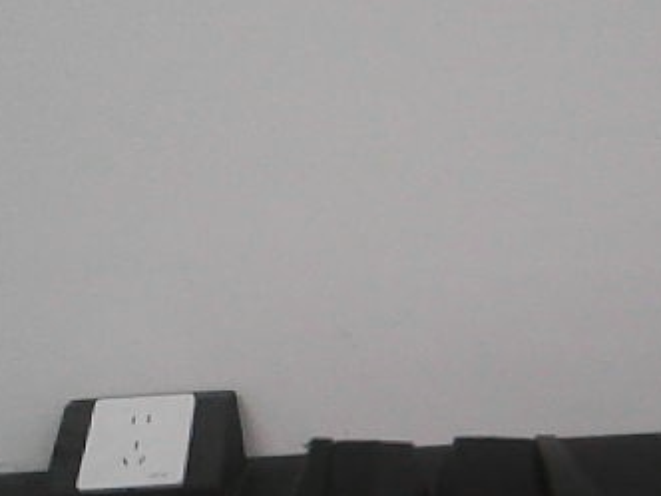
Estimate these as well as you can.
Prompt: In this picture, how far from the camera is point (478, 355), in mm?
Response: Roughly 820 mm from the viewpoint.

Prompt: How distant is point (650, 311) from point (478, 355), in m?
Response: About 0.147 m apart.

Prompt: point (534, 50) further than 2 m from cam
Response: No.

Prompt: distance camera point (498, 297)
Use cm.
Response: 80.4 cm.

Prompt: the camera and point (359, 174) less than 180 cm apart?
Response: Yes.

